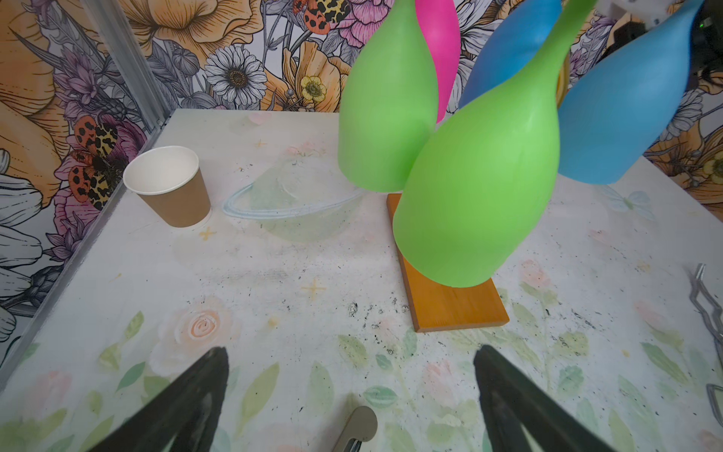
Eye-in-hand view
How far does the arm still need to advance before the fingertips are even with the paper cup, in inches? -> 11.7 inches.
How far do I need to slide sideways to line up with the paper cup, in inches? -> Left 10.7 inches.
